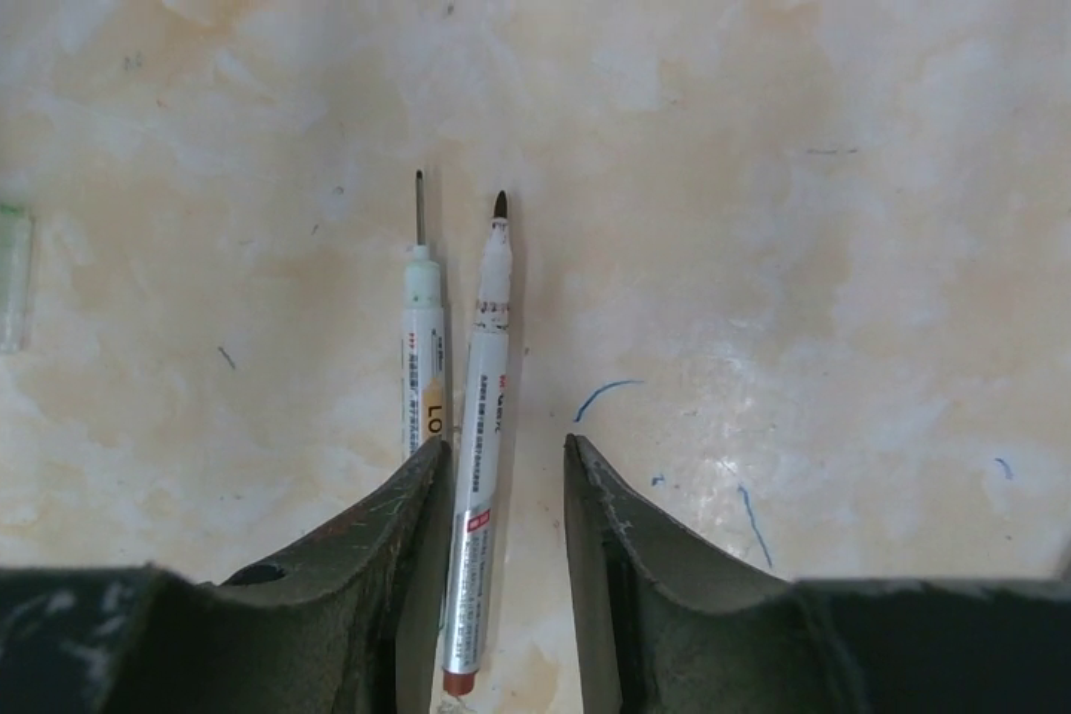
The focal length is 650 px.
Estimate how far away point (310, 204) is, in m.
0.173
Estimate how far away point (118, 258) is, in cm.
17.8
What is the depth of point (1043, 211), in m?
0.161
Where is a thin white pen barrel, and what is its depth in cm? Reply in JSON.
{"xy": [487, 342], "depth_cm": 17.2}
